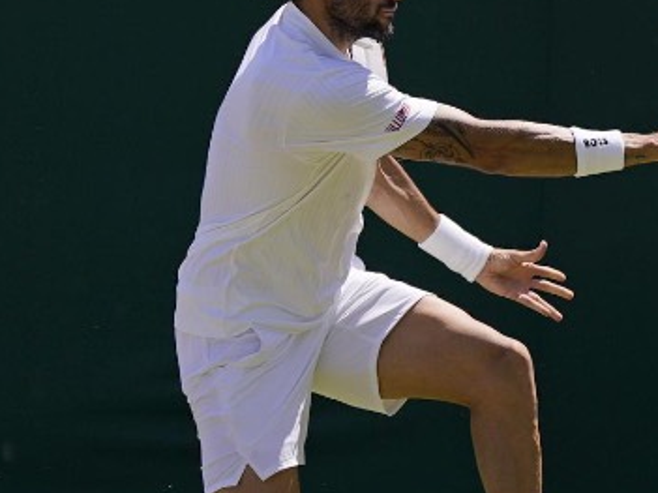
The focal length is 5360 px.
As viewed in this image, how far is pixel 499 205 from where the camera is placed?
13752 mm

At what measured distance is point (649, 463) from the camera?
13.6 meters

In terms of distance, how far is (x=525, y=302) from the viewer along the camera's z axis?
37.1 ft

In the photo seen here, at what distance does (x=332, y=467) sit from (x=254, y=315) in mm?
3016

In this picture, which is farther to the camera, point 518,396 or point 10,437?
point 10,437

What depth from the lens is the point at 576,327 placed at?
538 inches

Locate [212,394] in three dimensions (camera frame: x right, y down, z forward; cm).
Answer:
(-24, 30, 1086)

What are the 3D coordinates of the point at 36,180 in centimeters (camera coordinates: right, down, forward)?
(-76, -17, 1404)

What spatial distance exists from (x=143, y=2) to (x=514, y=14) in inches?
39.1

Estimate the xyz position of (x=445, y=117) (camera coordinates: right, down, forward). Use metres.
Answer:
(0.23, -0.26, 10.68)

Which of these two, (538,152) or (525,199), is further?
(525,199)

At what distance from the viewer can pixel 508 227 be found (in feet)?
45.0

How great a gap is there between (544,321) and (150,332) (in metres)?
1.05

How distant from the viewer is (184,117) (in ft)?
45.8

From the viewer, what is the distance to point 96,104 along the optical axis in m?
14.0

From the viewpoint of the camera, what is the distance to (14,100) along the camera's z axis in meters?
14.0

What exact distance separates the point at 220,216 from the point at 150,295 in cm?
302

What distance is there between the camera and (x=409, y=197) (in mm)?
11499

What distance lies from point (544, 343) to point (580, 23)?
83 cm

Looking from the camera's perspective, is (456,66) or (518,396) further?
(456,66)

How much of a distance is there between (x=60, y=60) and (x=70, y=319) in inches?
26.8
